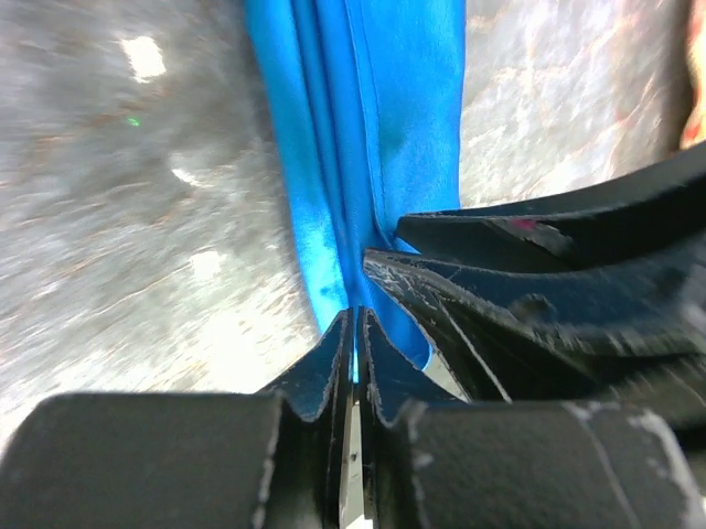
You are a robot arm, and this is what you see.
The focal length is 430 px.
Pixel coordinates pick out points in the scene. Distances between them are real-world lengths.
Question: Please determine how far apart the spot at x=164, y=267 and the spot at x=632, y=158 are. Answer in a sentence.
Answer: The spot at x=164, y=267 and the spot at x=632, y=158 are 0.381 m apart.

Question: From where this photo was taken, how far away is the spot at x=282, y=136? Answer in a sentence.
Answer: The spot at x=282, y=136 is at a depth of 0.151 m.

Question: In this image, which is closer: the spot at x=164, y=267 or the spot at x=514, y=110? Answer in a sentence.
Answer: Of the spot at x=514, y=110 and the spot at x=164, y=267, the one nearer the lens is the spot at x=164, y=267.

Question: Compute the depth of the spot at x=204, y=285 in camera coordinates. Answer in a sentence.
Answer: The spot at x=204, y=285 appears at a camera distance of 0.159 m.

Question: Checking: how far is the spot at x=287, y=57 from the spot at x=560, y=64? Answer in a sentence.
Answer: The spot at x=560, y=64 lies at a distance from the spot at x=287, y=57 of about 0.180 m.

Question: Check whether the distance from the camera to the spot at x=632, y=158 exceeds 0.8 m. Yes or no?
Answer: No.

